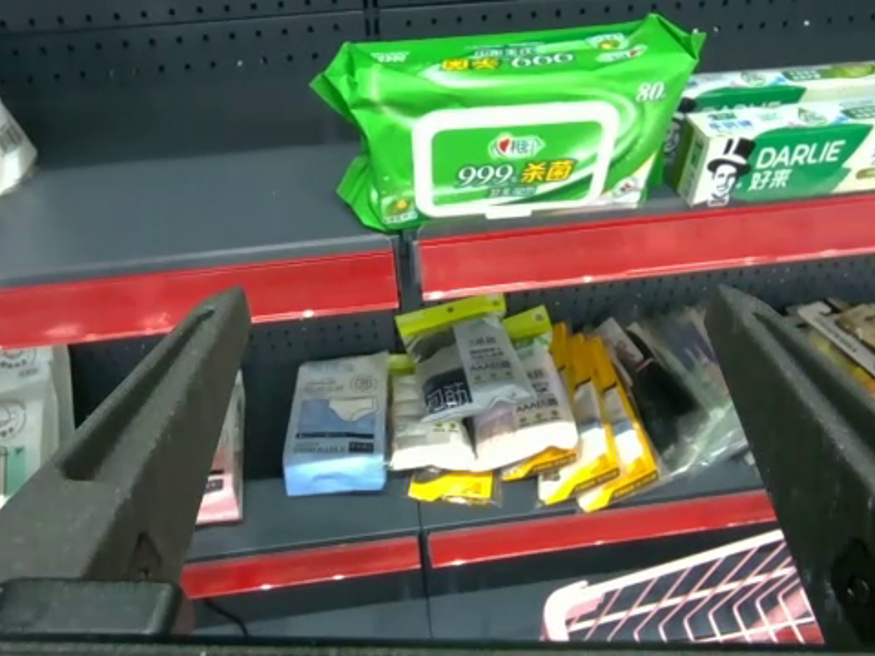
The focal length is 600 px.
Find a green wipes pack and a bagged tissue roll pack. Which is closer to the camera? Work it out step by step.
Green wipes pack: pixel (513, 121), depth ≈ 34.0 cm
Bagged tissue roll pack: pixel (334, 440), depth ≈ 75.9 cm
Depths: 34.0 < 75.9
Closer to the camera: green wipes pack
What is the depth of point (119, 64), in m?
0.559
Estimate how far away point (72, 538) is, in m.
0.070
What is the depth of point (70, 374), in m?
0.759
